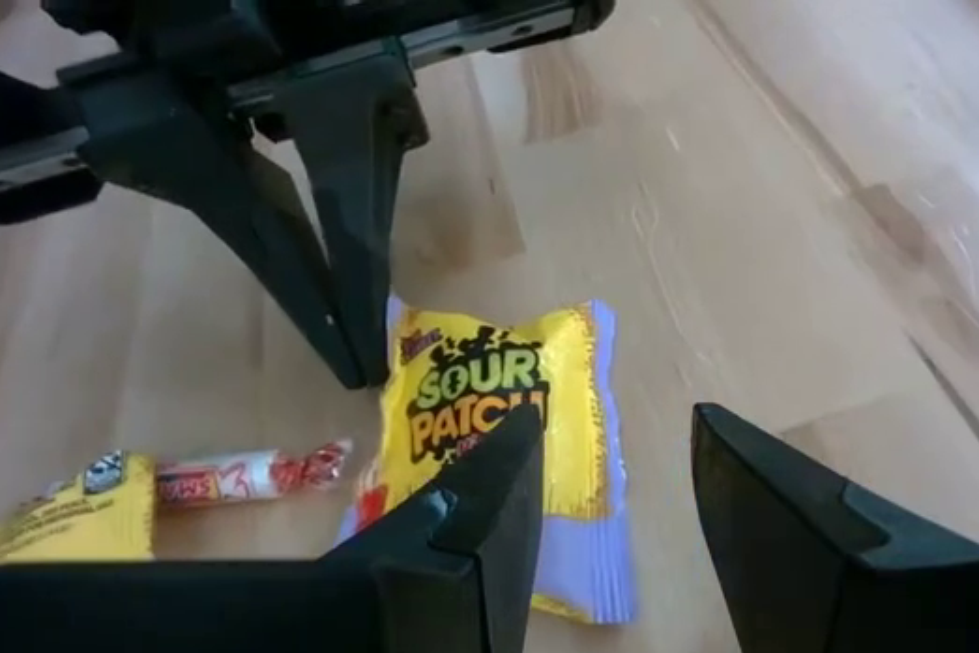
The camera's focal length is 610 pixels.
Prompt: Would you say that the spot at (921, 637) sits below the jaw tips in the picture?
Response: yes

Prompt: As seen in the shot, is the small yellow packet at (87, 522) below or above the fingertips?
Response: below

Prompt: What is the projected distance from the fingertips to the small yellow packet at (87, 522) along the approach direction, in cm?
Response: 2.2 centimeters

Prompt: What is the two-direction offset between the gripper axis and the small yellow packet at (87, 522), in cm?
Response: left: 12.5 centimeters / down: 3.7 centimeters

